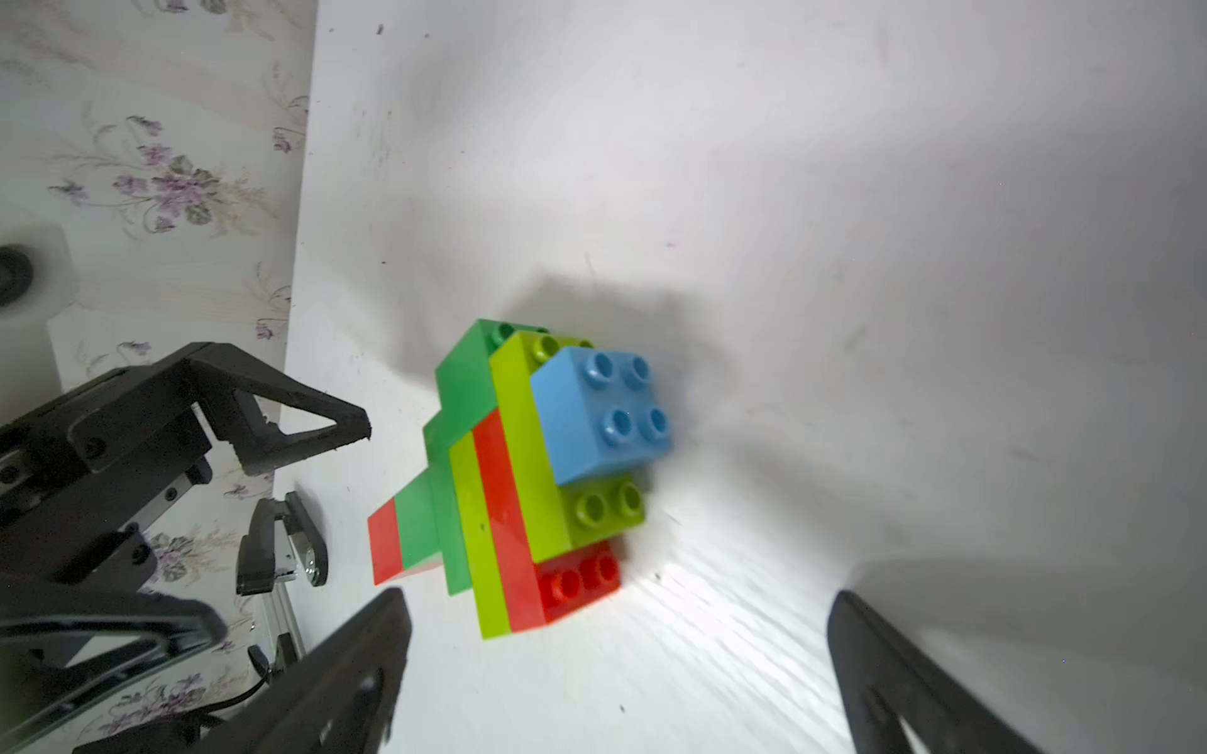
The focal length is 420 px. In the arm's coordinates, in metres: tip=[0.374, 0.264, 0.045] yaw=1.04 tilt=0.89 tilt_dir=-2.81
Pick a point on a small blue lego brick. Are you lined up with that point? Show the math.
Small blue lego brick: pixel (605, 425)
Going straight down, the gripper lands at: (702, 568)
Error right in the image ≈ -0.010 m
Error up in the image ≈ 0.039 m
Image right, in the arm's axes = (cos(yaw), sin(yaw)) = (cos(1.04), sin(1.04)) = (0.506, 0.862)
Image up, in the arm's axes = (-sin(yaw), cos(yaw)) = (-0.862, 0.506)
Move = error right × image right + error up × image up = -0.010 × (0.506, 0.862) + 0.039 × (-0.862, 0.506) = (-0.039, 0.011) m
Goal = tip + move = (0.374, 0.264) + (-0.039, 0.011) = (0.335, 0.275) m
Distance to move = √((-0.039)² + 0.011²) = 0.041 m
Lined up (within 0.02 m)? 0.041 ≥ 0.02, so no
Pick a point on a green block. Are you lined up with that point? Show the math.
Green block: pixel (462, 453)
Going straight down, the gripper lands at: (702, 568)
Error right in the image ≈ -0.073 m
Error up in the image ≈ 0.027 m
Image right, in the arm's axes = (cos(yaw), sin(yaw)) = (cos(1.04), sin(1.04)) = (0.506, 0.862)
Image up, in the arm's axes = (-sin(yaw), cos(yaw)) = (-0.862, 0.506)
Move = error right × image right + error up × image up = -0.073 × (0.506, 0.862) + 0.027 × (-0.862, 0.506) = (-0.060, -0.049) m
Goal = tip + move = (0.374, 0.264) + (-0.060, -0.049) = (0.314, 0.215) m
Distance to move = √((-0.060)² + (-0.049)²) = 0.077 m
Lined up (within 0.02 m)? 0.077 ≥ 0.02, so no
